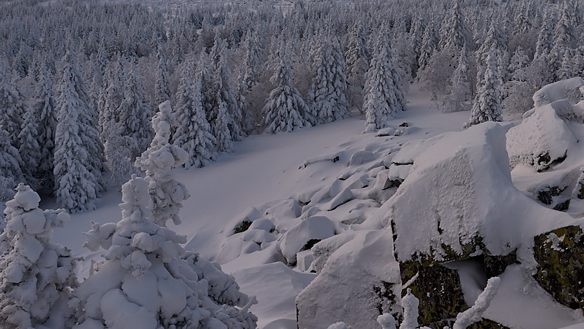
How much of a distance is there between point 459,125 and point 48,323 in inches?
1592

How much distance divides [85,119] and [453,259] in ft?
138

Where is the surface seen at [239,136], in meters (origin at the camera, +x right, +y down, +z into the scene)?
(-4.69, -2.91, 53.79)

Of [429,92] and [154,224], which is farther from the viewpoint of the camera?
[429,92]

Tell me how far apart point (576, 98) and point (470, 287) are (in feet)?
29.5

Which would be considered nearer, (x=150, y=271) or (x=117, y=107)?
(x=150, y=271)

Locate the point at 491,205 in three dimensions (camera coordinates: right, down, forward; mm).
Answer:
(3333, 681, 7776)

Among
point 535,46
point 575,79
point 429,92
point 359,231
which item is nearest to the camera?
point 359,231

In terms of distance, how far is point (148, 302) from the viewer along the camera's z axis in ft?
29.3

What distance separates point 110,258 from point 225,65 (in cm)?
4653

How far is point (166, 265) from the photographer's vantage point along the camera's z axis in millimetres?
9674

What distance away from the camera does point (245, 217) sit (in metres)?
29.6

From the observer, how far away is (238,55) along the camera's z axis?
7143 centimetres

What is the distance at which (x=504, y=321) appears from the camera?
7023 millimetres

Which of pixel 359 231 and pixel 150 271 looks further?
pixel 359 231

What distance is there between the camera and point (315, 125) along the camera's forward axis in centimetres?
5614

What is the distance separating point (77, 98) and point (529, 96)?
3812 centimetres

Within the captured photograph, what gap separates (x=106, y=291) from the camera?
906cm

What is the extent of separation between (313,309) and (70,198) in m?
35.5

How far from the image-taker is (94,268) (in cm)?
965

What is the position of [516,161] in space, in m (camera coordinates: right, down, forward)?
(5.52, -0.08, 11.34)

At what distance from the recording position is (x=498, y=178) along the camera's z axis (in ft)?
26.7

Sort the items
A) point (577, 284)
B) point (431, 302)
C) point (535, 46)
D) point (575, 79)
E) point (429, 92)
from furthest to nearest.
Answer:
point (429, 92) > point (535, 46) > point (575, 79) > point (431, 302) > point (577, 284)
